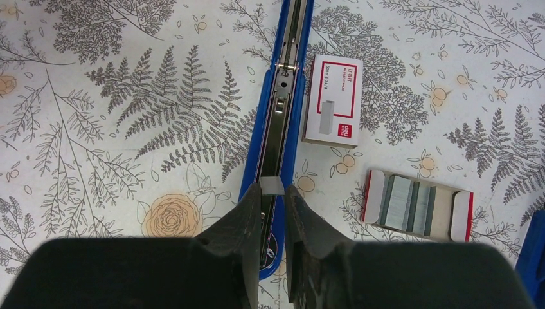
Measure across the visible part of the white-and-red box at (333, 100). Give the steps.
Real size: about 3.8 cm
Opposite edges: (309, 97), (360, 104)
Size in pixels = sqrt((360 - 309)^2 + (104 - 97)^2) = 51 px
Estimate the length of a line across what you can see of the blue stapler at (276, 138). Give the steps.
Real size: about 3.1 cm
Opposite edges: (253, 135), (297, 141)
Size in pixels = sqrt((297 - 253)^2 + (141 - 135)^2) = 44 px
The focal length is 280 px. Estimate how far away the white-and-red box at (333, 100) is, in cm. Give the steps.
Distance from the camera = focal length * real size / size in pixels = 280 * 3.8 / 51 = 20.9 cm
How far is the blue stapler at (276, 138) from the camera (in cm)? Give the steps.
Distance from the camera = focal length * real size / size in pixels = 280 * 3.1 / 44 = 19.7 cm
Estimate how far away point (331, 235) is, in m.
0.081
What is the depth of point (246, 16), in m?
0.233
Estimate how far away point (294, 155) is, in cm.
19.7
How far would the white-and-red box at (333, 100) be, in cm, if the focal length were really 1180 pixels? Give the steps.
Distance from the camera = focal length * real size / size in pixels = 1180 * 3.8 / 51 = 87.9 cm
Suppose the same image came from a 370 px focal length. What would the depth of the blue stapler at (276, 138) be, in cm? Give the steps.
Distance from the camera = focal length * real size / size in pixels = 370 * 3.1 / 44 = 26.1 cm
